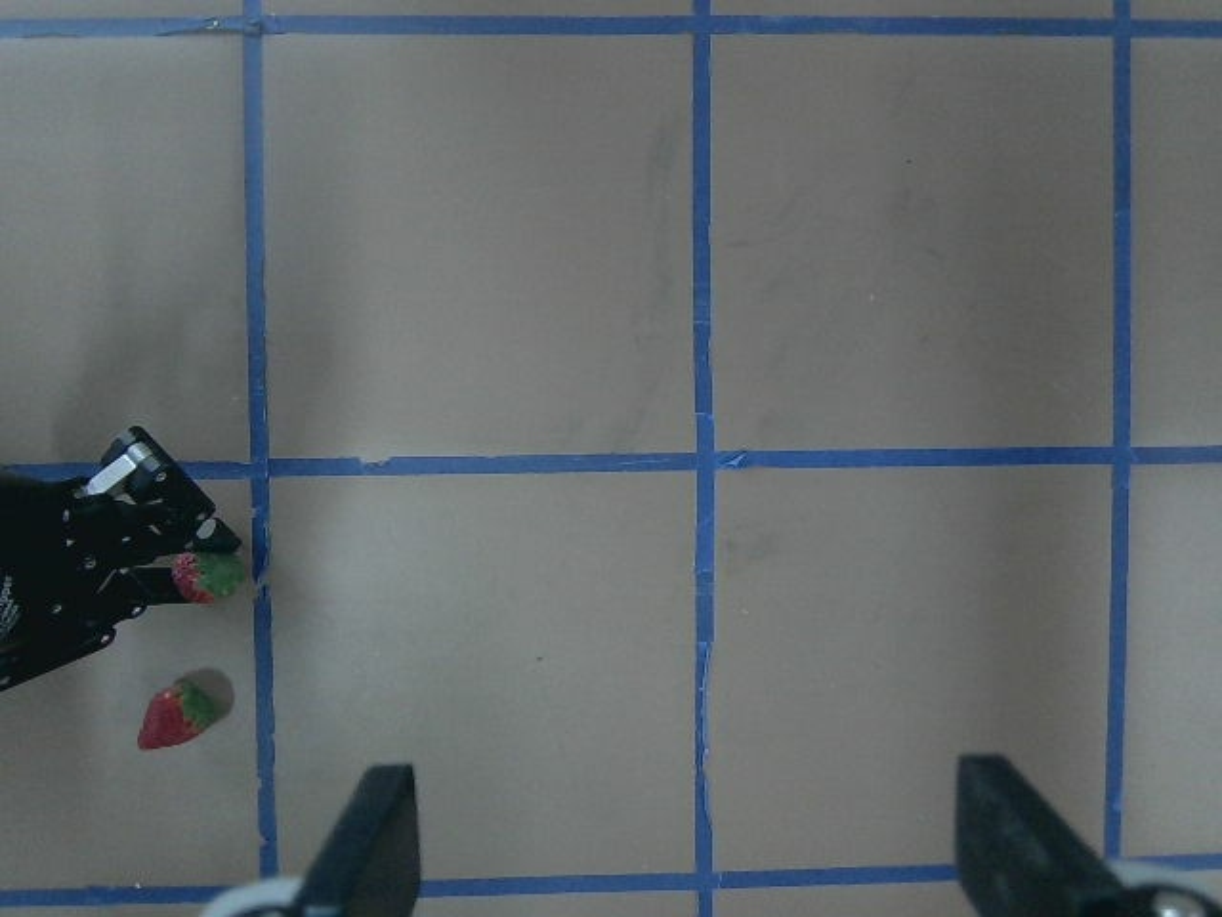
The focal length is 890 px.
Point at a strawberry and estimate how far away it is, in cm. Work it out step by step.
Location: (180, 711)
Opposite edges: (157, 696), (187, 740)
Apparent size = √((187 − 157)² + (740 − 696)²) = 53 px
True size ≈ 2.8 cm
Distance = focal length × true size / apparent size = 890 × 2.8 / 53 = 47.0 cm
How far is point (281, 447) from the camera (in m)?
0.48
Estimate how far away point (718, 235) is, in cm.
48.9
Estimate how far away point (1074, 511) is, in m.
0.50
